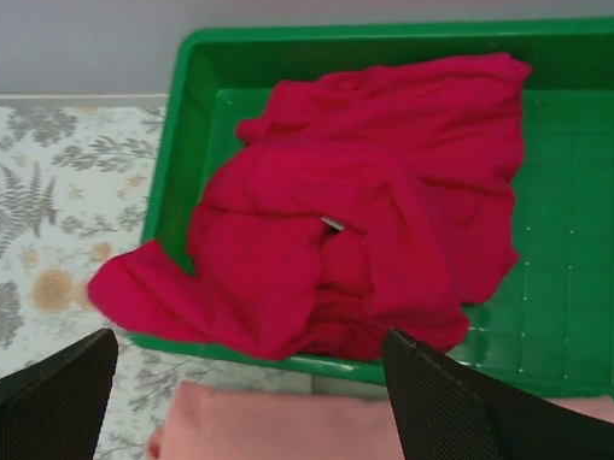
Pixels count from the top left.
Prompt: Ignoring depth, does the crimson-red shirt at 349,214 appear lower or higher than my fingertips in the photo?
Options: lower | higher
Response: higher

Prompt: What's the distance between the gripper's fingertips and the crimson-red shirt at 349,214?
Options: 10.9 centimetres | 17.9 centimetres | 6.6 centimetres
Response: 17.9 centimetres

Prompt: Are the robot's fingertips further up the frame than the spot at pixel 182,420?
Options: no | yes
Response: yes

